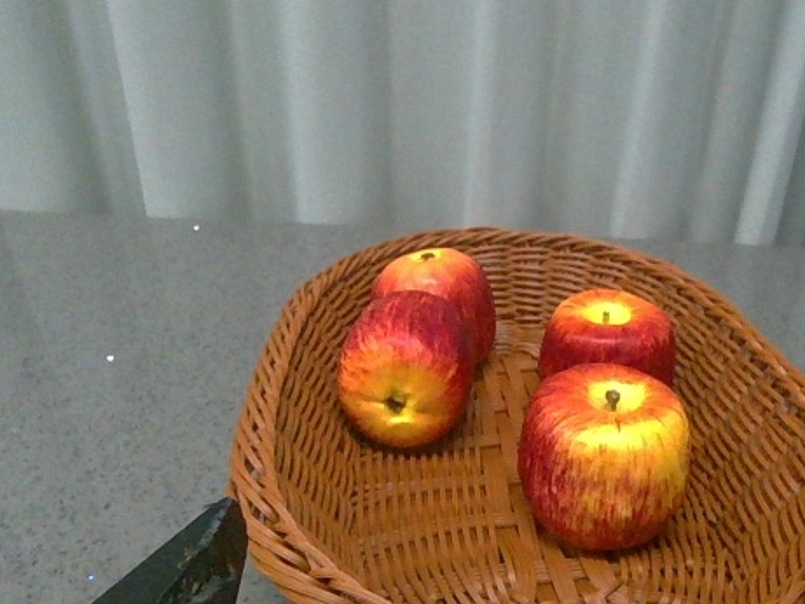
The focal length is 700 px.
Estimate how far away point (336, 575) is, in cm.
19.8
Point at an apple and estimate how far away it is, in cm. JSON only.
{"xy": [605, 447], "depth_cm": 25.4}
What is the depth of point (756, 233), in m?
0.661
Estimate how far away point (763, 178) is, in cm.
63.7
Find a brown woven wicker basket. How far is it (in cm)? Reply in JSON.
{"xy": [418, 557], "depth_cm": 27.7}
